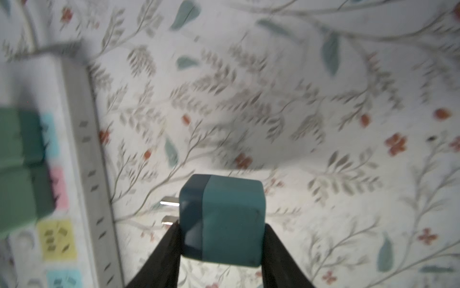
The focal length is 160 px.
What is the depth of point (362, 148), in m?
0.138
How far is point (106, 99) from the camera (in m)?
0.157
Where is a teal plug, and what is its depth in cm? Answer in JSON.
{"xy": [221, 203], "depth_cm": 8.1}
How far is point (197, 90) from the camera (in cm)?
14.8
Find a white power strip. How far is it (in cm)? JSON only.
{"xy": [64, 250], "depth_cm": 13.9}
